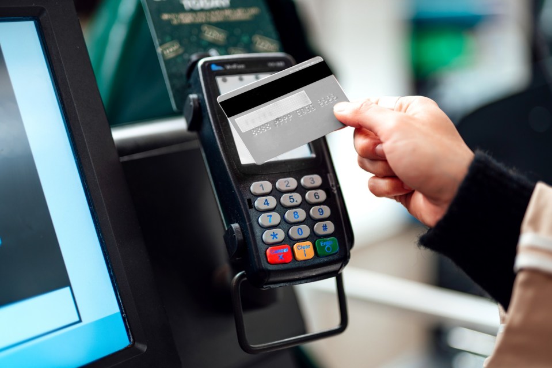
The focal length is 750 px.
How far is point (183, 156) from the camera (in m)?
0.68
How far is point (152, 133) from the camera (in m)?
0.67
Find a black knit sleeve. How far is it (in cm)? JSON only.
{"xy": [484, 226], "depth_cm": 54.6}
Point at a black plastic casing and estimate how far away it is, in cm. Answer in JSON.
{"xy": [243, 177], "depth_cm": 58.0}
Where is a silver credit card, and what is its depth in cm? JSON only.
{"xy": [284, 109], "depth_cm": 58.5}
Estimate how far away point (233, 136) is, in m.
0.59
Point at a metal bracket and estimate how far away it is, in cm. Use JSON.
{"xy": [289, 340], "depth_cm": 60.1}
